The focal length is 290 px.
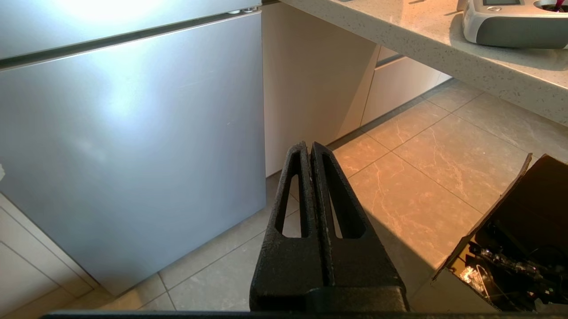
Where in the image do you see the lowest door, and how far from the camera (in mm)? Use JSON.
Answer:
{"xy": [132, 145], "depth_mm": 659}

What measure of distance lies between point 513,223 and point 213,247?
3.798 ft

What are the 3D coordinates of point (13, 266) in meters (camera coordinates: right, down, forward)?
(-0.695, 0.283, 0.745)

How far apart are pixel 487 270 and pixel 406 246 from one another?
28.5 centimetres

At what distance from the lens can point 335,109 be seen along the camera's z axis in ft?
4.057

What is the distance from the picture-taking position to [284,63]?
90.0cm

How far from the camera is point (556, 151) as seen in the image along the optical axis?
1.498 meters

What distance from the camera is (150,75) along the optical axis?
0.595m

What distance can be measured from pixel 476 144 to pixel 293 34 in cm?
125.6

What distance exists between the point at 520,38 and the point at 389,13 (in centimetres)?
20.2

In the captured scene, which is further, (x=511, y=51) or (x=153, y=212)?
(x=153, y=212)

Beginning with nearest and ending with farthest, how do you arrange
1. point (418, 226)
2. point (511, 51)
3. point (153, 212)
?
point (511, 51) → point (153, 212) → point (418, 226)

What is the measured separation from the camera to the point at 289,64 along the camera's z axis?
36.10 inches

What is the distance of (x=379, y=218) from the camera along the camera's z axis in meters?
1.192

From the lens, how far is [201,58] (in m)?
0.643

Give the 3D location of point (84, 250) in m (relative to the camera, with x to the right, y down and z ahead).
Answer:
(-0.514, 0.244, 0.744)

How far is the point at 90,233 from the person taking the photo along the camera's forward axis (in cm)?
72.4
